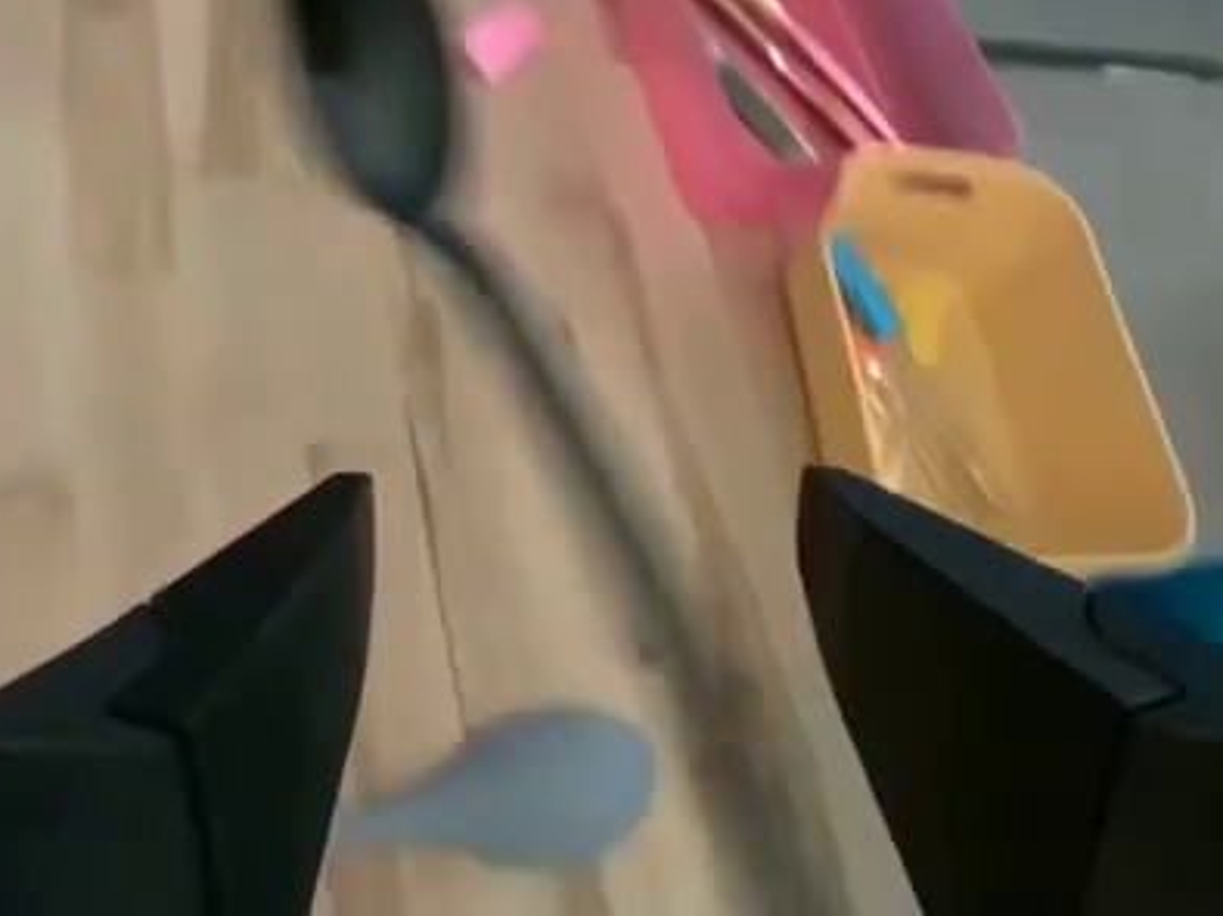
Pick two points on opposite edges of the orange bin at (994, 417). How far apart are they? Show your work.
True span ≈ 15.9 cm
Edge pixels: (818, 434), (1123, 318)
Span in pixels = √((1123 - 818)² + (434 - 318)²) = 326 px
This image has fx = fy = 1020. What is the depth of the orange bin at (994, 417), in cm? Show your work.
Depth = focal length × true span / span in pixels = 1020 × 15.9 / 326 = 49.7 cm
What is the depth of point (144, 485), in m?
0.386
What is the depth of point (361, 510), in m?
0.098
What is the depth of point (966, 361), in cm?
54.3
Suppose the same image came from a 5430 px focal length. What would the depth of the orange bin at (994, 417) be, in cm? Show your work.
Depth = focal length × true span / span in pixels = 5430 × 15.9 / 326 = 264.8 cm
